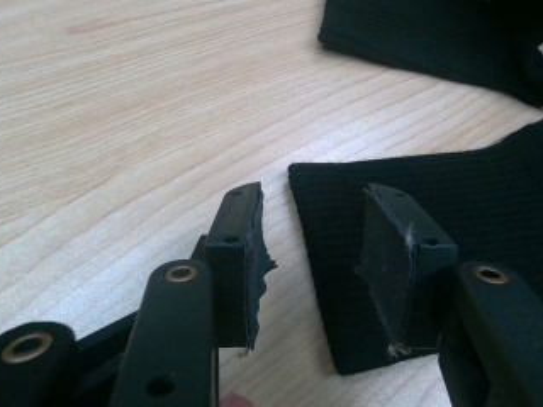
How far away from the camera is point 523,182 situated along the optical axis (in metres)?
0.149

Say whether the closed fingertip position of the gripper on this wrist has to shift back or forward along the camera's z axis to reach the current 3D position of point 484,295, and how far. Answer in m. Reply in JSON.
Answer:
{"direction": "back", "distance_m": 0.049}

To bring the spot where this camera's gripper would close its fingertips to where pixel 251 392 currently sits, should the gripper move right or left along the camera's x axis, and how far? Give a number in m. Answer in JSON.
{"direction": "left", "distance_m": 0.018}

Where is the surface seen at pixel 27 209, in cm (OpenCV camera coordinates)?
(-8.9, 0.2, 13.5)

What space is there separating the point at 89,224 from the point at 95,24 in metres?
0.115

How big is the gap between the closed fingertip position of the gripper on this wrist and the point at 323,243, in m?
0.023

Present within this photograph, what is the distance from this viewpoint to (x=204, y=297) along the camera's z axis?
65 mm

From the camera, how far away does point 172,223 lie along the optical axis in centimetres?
13.6

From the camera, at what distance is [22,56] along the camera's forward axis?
17.4 cm

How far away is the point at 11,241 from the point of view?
0.129 m

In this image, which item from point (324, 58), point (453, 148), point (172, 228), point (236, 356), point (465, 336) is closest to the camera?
point (465, 336)

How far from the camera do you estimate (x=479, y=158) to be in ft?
0.505

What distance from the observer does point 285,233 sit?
13.6 centimetres

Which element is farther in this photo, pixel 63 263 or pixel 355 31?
pixel 355 31

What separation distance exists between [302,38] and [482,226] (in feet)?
0.414

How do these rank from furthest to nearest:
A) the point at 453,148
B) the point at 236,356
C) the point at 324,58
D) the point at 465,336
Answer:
the point at 324,58 > the point at 453,148 > the point at 236,356 > the point at 465,336

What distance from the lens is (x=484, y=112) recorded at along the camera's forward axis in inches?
6.76

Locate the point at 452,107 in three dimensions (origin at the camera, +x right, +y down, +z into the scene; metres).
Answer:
(0.086, -0.045, 0.172)

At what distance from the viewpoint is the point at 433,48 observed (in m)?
0.187

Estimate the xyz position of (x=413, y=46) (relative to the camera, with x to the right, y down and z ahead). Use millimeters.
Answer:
(73, -80, 186)

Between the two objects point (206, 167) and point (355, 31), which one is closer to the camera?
point (206, 167)

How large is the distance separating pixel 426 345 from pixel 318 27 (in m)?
0.172

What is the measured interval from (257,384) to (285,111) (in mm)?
111

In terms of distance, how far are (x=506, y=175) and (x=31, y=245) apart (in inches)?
7.26

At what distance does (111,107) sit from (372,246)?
0.418 ft

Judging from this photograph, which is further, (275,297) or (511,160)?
(511,160)

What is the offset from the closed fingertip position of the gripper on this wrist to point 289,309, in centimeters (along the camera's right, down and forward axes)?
(-0.7, 3.3, 1.1)
